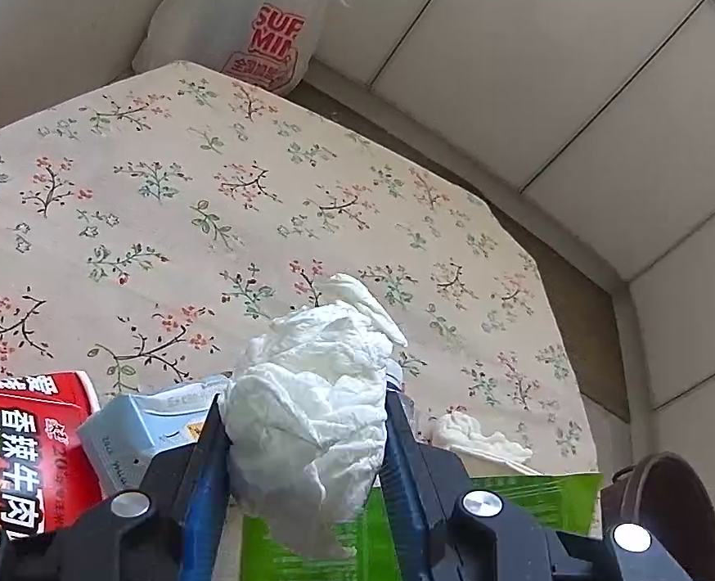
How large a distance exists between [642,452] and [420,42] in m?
0.942

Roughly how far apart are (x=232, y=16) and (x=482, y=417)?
67.1 centimetres

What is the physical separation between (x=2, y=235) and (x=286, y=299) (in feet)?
0.642

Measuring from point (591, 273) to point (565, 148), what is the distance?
37.2cm

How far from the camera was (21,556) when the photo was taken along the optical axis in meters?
0.062

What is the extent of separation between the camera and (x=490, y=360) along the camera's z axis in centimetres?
42.5

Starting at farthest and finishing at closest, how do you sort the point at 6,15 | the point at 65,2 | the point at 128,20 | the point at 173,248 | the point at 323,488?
the point at 128,20 → the point at 65,2 → the point at 6,15 → the point at 173,248 → the point at 323,488

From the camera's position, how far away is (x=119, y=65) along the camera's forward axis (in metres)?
0.703

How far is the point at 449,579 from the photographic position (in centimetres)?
6.8

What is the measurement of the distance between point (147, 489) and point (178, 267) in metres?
0.250

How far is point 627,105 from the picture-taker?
2.851 feet

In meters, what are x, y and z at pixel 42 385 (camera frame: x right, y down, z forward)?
(-0.136, 0.042, 0.186)

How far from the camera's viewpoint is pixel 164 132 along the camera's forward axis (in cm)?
37.4

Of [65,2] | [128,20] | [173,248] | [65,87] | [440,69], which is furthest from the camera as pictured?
[440,69]

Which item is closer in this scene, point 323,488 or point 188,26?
point 323,488

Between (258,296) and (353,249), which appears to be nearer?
(258,296)

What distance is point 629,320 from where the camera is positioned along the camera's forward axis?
3.723 feet

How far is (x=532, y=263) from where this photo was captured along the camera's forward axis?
22.39 inches

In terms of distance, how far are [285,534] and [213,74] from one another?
46.0 cm

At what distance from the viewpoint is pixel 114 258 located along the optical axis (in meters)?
0.289

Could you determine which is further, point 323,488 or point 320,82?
point 320,82

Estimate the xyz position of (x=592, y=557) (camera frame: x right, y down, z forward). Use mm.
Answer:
(42, 46, 72)

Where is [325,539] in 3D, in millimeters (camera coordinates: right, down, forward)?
(-6, 53, 97)
